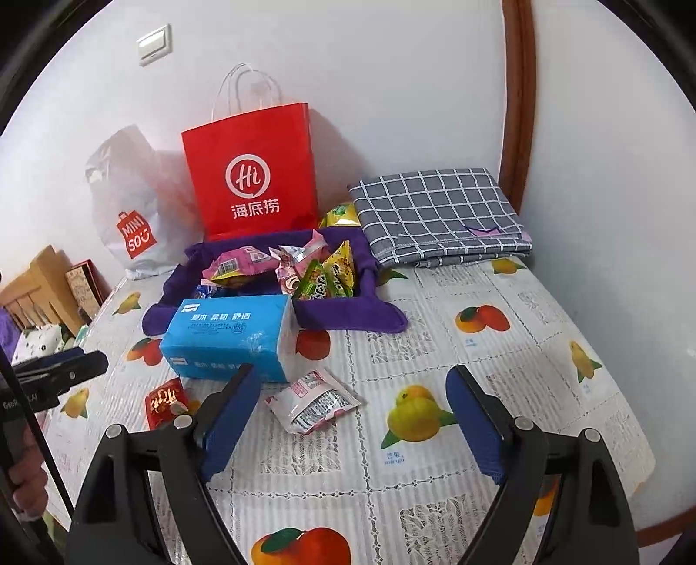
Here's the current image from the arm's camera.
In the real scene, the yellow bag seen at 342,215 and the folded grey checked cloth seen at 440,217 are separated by 0.19 m, point to point.
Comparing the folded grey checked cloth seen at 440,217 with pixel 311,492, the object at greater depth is the folded grey checked cloth seen at 440,217.
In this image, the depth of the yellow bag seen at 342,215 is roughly 0.50 m.
